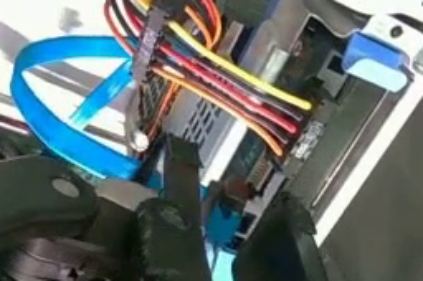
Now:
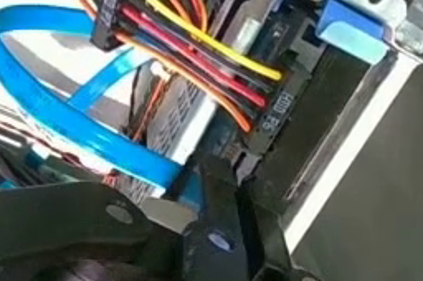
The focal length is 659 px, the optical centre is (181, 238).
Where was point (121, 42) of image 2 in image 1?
[156, 74]
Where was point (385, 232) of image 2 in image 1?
[388, 208]
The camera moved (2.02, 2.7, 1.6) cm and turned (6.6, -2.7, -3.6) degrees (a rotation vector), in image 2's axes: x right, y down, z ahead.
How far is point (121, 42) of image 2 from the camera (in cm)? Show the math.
Same point in image 1: (156, 74)
Lens distortion: small
With the camera's turn undone = (156, 74) rotated by (-6.6, 2.7, 3.6) degrees = (195, 152)
Shift in y = 152 − 42 = 110 px
Pixels from centre = 152 − 238 = -86 px
Depth = (focal length × move down − pixels from centre × move ahead) / shift = (659 × 2.7 − (-86) × 1.6) / 110 = (1779.3 − (-137.6)) / 110 = 1916.9 / 110 = 17.4 cm
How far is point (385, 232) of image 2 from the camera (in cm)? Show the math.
Same point in image 1: (388, 208)
Lens distortion: small
With the camera's turn undone = (388, 208) rotated by (-6.6, 2.7, 3.6) degrees = (422, 298)
Shift in y = 298 − 232 = 66 px
Pixels from centre = 298 − 238 = 60 px
Depth = (focal length × move down − pixels from centre × move ahead) / shift = (659 × 2.7 − 60 × 1.6) / 66 = (1779.3 − 96) / 66 = 1683.3 / 66 = 25.5 cm
